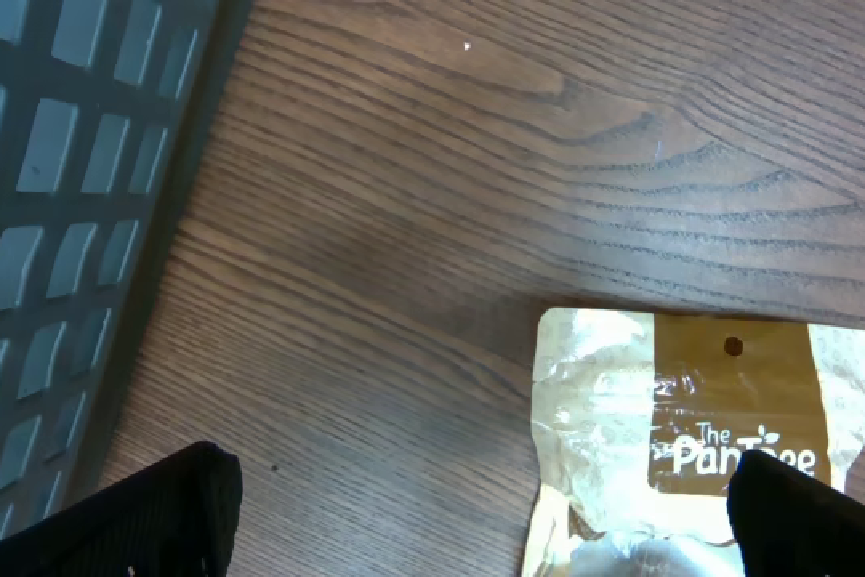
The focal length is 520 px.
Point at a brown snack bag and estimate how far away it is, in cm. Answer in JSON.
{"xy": [670, 391], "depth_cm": 18.8}
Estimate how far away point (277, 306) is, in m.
0.244
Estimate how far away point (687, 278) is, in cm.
22.6
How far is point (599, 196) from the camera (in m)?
0.226
